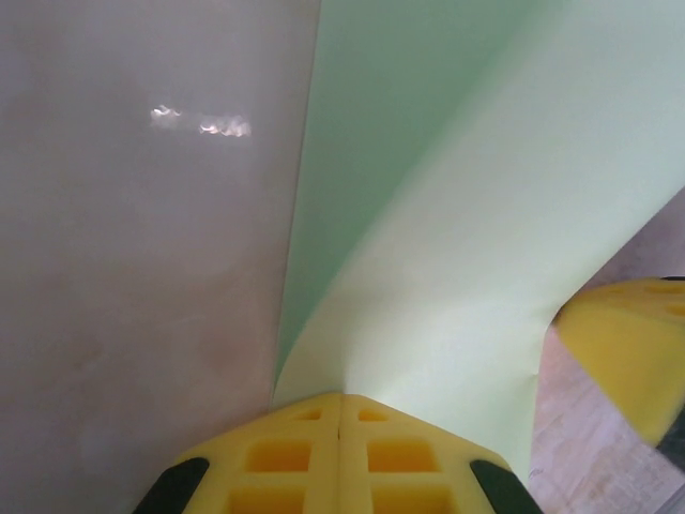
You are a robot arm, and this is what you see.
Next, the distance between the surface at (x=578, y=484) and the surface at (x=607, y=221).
179 millimeters
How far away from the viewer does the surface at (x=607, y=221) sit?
120 millimeters
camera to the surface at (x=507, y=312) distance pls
110 millimeters
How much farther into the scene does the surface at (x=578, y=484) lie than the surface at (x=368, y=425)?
152 millimeters
